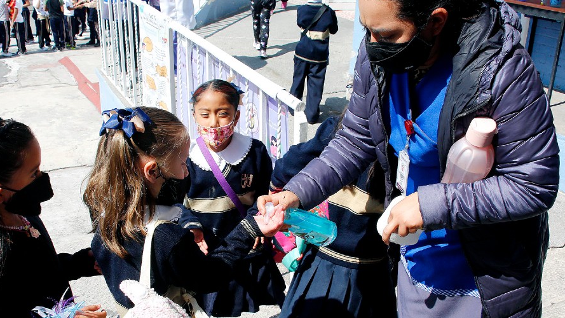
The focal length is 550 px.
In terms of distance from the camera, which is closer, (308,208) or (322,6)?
(308,208)

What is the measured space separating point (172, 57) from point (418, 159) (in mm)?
3241

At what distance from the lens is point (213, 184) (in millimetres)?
2722

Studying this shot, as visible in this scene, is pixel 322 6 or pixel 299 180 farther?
pixel 322 6

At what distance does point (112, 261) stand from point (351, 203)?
1.02 meters

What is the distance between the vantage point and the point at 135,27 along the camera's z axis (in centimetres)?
561

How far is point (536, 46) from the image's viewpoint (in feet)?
21.4

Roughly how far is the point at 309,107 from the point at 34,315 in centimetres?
503

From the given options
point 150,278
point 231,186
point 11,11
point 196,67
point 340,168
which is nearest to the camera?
point 150,278

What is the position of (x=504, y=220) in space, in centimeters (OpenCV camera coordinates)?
(65, 18, 164)

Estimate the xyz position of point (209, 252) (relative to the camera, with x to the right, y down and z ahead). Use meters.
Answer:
(-0.32, 0.41, 2.39)

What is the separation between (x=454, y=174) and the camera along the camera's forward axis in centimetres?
170

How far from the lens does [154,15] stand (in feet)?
16.0

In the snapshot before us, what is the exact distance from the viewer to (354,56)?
743 centimetres

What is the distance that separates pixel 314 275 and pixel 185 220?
0.63 m

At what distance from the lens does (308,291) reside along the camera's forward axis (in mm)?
2466

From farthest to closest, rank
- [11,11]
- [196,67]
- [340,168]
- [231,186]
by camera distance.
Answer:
[11,11], [196,67], [231,186], [340,168]

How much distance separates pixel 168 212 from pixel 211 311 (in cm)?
88

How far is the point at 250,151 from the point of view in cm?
280

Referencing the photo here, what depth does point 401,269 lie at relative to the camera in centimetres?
212

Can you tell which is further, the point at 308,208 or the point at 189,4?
the point at 189,4

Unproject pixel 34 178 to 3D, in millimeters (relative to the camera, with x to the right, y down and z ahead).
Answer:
(-886, 69, 1922)

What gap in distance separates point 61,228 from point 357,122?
3141mm
